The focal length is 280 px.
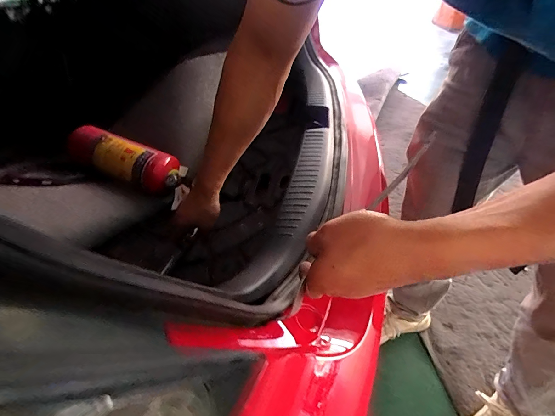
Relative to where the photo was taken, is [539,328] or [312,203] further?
[539,328]

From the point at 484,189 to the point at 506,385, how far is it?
455 mm

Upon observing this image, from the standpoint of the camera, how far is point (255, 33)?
0.339 m

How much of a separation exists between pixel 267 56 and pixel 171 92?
24.21 inches

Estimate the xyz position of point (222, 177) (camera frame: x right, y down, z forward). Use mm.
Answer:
(-95, -53, 483)

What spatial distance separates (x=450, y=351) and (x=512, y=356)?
0.222 meters

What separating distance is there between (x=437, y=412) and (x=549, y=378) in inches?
11.32

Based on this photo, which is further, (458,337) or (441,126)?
(458,337)

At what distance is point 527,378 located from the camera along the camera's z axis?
589mm

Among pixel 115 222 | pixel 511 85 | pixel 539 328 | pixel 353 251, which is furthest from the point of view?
pixel 115 222

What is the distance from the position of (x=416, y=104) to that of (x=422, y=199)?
1905 mm

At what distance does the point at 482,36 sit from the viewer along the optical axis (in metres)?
0.410

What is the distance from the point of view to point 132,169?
0.676 m

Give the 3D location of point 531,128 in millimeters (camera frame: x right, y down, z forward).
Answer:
(379, -118, 417)

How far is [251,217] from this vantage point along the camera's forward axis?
677mm

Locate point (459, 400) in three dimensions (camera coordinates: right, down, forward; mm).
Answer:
(476, 502, 731)

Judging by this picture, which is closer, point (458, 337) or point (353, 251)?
point (353, 251)

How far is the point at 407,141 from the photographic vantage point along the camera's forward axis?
1756 mm

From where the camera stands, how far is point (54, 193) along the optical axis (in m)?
0.576

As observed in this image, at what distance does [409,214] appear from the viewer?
606 millimetres

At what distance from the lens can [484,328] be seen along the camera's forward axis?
2.763 feet

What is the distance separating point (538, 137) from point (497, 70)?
4.61 inches

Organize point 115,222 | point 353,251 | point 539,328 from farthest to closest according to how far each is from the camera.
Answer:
point 115,222 > point 539,328 > point 353,251
